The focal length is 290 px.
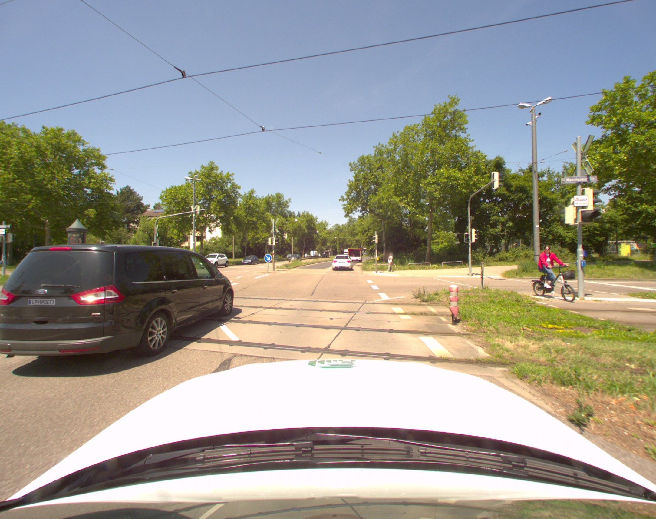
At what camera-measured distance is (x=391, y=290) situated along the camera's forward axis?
1197 cm

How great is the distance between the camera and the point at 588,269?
1898cm

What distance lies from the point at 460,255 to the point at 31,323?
32.6m

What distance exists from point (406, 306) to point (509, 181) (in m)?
26.6

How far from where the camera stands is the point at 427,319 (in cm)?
684

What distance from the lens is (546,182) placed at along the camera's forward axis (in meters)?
27.4

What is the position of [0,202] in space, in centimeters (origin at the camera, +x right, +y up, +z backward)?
(-3312, 570, -2950)

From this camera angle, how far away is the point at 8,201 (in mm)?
29718

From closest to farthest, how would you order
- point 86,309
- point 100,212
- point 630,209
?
1. point 86,309
2. point 630,209
3. point 100,212

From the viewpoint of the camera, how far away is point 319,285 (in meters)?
14.1

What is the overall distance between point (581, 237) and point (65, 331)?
1373 inches

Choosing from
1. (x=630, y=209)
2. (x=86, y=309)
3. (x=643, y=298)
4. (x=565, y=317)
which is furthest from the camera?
(x=630, y=209)

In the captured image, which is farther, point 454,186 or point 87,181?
point 87,181

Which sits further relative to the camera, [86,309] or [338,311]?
[338,311]

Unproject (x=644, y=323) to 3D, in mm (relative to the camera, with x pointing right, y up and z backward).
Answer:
(6565, -1306, -6147)

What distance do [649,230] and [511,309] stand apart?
33276 mm

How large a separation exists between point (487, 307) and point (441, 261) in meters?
24.8

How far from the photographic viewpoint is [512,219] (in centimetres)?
3437

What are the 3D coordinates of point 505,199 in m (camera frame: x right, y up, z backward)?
(19.06, 6.35, -31.22)

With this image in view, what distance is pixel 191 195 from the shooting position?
126ft

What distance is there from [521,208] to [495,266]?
10.3 metres

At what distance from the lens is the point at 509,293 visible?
10.1 meters

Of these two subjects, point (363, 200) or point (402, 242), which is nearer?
point (363, 200)
